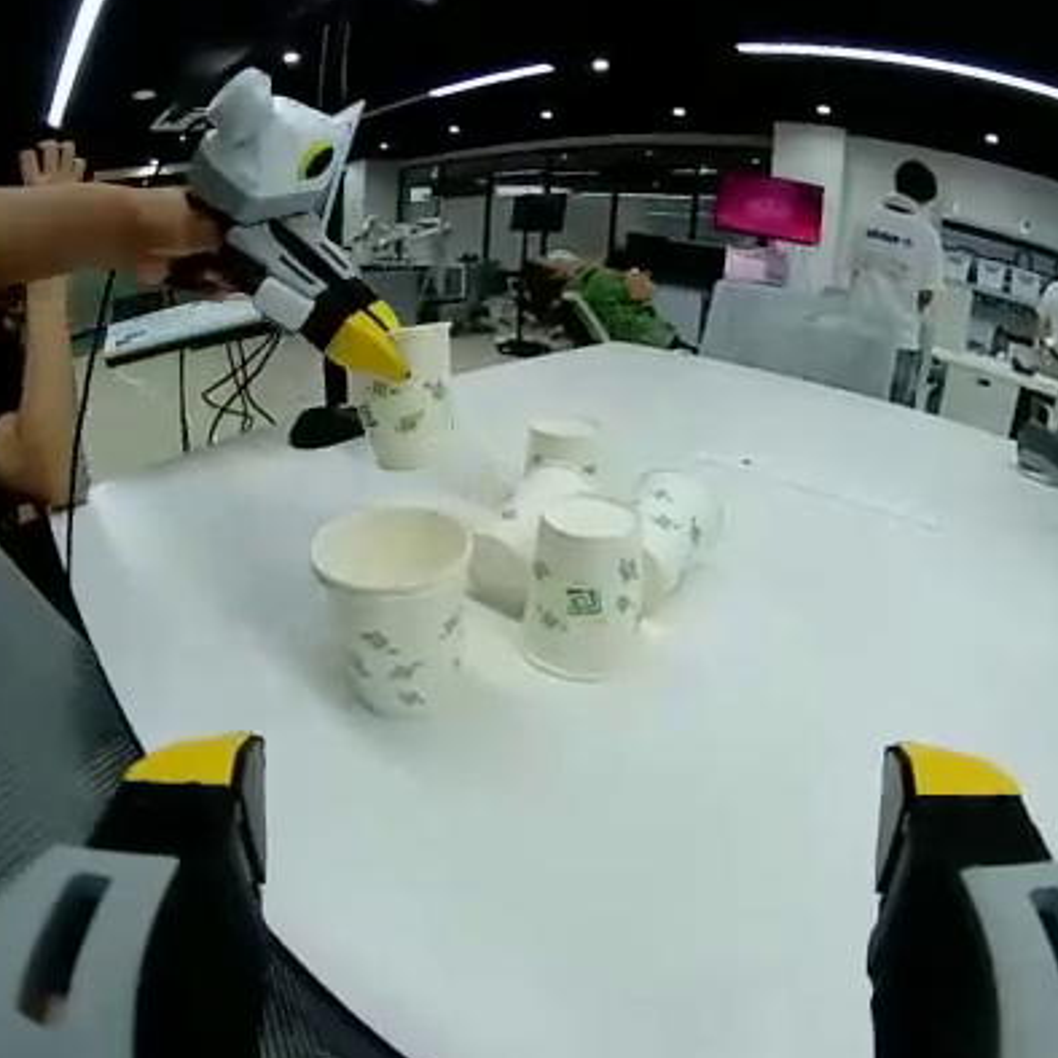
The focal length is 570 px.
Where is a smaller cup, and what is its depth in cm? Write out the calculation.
Position in the image: (557, 441)
Edges: (527, 448), (600, 448)
Size in the image = 600 - 527 = 73 px
True size ≈ 5.4 cm
Depth = focal length * true size / size in the image = 570 * 5.4 / 73 = 42.2 cm
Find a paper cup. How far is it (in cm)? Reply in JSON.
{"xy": [503, 549], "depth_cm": 33.2}
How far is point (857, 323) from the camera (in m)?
1.070
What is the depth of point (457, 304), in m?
4.995
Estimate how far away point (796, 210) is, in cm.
263.7
